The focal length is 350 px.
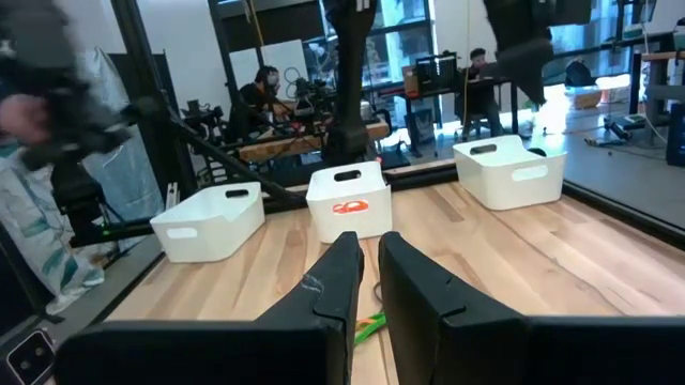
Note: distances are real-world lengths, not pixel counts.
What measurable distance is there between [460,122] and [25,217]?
11.368ft

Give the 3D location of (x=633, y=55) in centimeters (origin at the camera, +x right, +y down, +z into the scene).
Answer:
(272.7, -129.2, 323.1)

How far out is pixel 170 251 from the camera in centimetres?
59.9

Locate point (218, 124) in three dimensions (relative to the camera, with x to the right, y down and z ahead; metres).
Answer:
(-0.785, -0.440, 2.232)

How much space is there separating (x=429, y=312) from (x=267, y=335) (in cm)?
3.9

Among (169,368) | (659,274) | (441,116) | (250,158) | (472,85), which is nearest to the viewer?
(169,368)

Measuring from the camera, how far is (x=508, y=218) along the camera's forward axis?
0.55 m

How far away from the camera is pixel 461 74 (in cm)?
344.1

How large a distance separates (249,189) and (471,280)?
486mm

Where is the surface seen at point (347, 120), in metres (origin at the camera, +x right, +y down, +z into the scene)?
(0.012, -0.146, 0.699)

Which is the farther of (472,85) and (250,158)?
(472,85)

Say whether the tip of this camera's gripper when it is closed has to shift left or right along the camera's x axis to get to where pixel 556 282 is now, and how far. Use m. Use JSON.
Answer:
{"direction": "right", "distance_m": 0.227}

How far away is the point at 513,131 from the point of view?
3.74 meters

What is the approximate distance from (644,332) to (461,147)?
73.7 cm

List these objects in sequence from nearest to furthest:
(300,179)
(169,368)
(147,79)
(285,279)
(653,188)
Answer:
(169,368)
(285,279)
(147,79)
(300,179)
(653,188)

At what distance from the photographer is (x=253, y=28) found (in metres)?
2.81

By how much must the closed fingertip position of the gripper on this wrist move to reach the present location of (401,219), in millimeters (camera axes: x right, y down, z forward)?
(96, 29, 511)

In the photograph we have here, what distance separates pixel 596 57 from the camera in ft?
12.64

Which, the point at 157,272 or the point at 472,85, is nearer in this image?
the point at 157,272

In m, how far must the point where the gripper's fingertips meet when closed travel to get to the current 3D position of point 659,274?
0.42

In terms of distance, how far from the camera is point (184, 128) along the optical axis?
74.8cm

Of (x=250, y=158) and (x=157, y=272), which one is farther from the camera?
(x=250, y=158)

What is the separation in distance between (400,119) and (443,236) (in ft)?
11.04

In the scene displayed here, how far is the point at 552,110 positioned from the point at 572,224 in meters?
4.32

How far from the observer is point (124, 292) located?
1.800 feet

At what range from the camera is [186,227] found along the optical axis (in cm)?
57.2

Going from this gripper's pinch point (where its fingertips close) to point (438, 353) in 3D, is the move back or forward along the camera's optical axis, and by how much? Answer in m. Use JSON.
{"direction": "back", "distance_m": 0.047}
